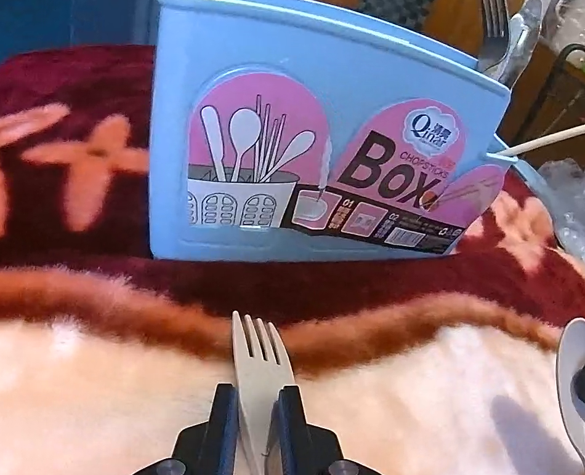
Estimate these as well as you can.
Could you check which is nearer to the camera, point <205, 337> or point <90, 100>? Point <205, 337>.
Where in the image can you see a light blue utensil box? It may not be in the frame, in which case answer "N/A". <319, 136>
